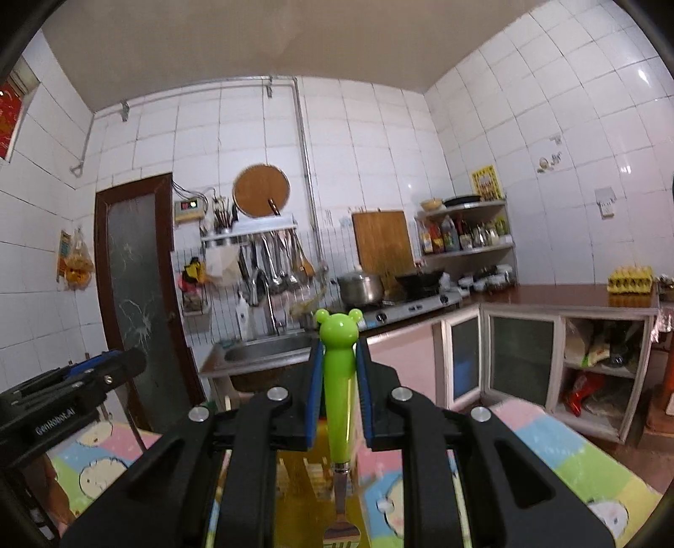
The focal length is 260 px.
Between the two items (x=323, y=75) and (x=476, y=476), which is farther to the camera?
(x=323, y=75)

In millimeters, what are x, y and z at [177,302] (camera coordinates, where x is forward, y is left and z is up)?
(1361, 975, -158)

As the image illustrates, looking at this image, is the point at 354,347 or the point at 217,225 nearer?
the point at 354,347

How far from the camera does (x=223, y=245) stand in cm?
136.8

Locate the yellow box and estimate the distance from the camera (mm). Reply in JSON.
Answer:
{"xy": [303, 485], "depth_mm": 230}

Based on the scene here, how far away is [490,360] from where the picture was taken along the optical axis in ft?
4.294

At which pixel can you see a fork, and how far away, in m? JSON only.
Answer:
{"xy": [338, 379], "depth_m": 0.108}

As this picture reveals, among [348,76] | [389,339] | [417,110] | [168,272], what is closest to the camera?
[389,339]

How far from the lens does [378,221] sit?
1791 millimetres

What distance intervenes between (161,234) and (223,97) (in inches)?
43.59

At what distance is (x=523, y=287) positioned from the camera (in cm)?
148.1

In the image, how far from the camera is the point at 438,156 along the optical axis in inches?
81.39

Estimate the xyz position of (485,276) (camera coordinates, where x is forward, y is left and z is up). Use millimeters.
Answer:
(1743, -1119, 1)

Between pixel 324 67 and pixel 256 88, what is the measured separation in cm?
57.4

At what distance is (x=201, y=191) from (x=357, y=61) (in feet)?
5.150

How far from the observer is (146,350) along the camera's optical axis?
4.217ft

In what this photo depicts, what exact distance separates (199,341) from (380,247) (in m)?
1.344

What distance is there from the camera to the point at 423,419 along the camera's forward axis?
0.206 feet

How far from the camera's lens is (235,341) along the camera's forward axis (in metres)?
1.403
